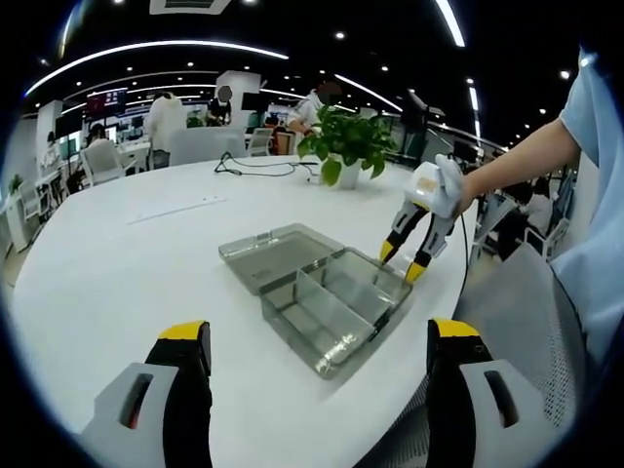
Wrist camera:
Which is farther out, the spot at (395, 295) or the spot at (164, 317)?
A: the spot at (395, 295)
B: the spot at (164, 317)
A
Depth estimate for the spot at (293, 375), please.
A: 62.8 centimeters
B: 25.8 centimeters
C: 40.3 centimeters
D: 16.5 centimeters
D
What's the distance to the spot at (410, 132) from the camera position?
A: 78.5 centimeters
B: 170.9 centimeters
B
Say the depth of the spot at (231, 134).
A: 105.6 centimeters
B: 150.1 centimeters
A
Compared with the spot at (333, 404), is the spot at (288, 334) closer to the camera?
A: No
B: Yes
A
